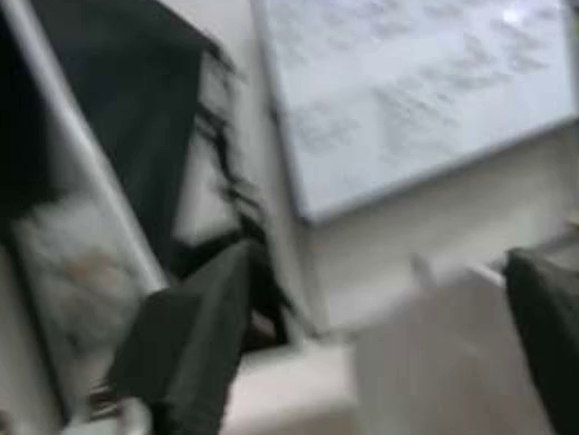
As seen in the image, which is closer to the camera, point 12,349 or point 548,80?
point 12,349

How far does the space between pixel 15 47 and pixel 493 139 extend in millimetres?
2190

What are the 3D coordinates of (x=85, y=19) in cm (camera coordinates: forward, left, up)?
(116.1, 41.3, 30.1)

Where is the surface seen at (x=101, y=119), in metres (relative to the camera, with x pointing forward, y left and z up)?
(1.171, 0.386, 0.150)

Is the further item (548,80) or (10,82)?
(548,80)

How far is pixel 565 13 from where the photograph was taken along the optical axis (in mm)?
2618

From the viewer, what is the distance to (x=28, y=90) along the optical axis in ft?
3.559

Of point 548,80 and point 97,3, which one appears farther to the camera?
point 548,80

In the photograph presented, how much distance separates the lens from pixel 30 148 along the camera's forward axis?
110.5 cm

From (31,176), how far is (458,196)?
224.3 centimetres

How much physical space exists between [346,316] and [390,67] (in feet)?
3.169

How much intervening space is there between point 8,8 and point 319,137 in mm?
1649

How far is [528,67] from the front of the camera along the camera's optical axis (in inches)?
103.11

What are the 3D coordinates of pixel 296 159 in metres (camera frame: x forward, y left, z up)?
(2.513, -0.041, 0.193)

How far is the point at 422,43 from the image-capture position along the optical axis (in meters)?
2.536

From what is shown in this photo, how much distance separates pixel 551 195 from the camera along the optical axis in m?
2.920

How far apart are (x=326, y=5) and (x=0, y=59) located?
1.679 meters

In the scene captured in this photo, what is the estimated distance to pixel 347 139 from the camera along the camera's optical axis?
2.528 metres

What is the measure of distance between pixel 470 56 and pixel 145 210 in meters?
1.885

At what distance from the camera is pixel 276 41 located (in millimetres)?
2467

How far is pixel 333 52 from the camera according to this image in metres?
2.493
